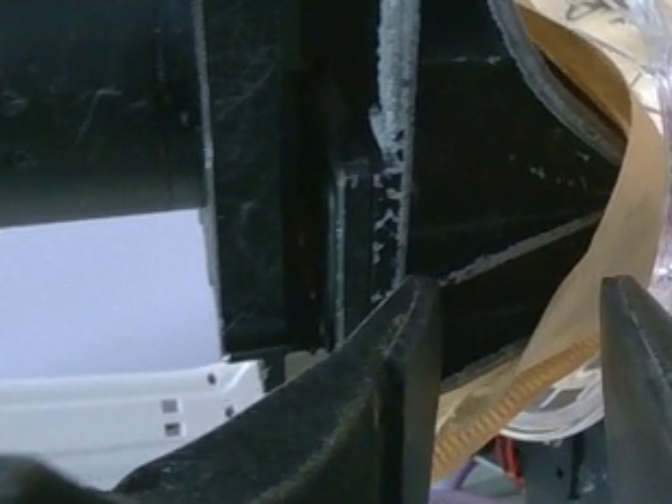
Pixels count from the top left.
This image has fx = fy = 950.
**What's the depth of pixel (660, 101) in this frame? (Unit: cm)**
15.8

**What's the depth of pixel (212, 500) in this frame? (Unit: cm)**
7.0

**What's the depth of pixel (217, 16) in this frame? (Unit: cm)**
13.0

